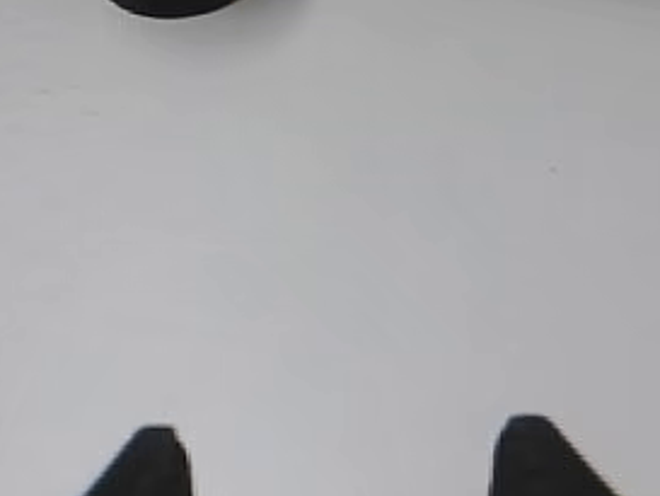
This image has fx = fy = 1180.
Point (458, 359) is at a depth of 38.5 centimeters.
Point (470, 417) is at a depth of 37.1 centimeters.
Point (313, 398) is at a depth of 38.0 centimeters.
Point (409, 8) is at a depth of 49.6 centimeters.
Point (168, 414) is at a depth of 38.0 centimeters.
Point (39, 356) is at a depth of 39.8 centimeters.
